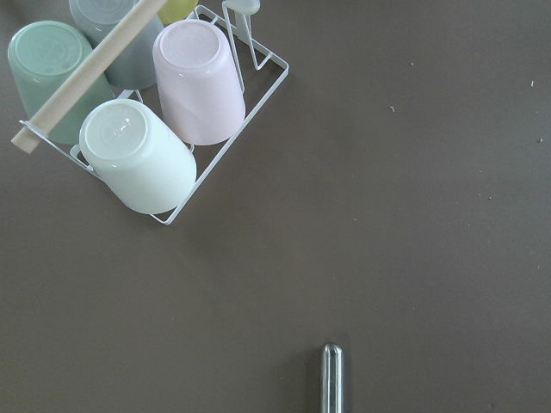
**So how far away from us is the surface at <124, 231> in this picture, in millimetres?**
Depth: 430 mm.

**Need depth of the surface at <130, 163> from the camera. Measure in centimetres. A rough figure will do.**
Roughly 28 cm from the viewpoint.

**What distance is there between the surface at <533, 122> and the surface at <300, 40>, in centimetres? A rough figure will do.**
They're about 29 cm apart.

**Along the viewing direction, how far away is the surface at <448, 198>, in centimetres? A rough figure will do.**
It's roughly 45 cm from the lens.

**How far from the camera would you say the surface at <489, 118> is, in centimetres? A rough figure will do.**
The camera is 47 cm from the surface at <489, 118>.

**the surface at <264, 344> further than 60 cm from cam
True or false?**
False

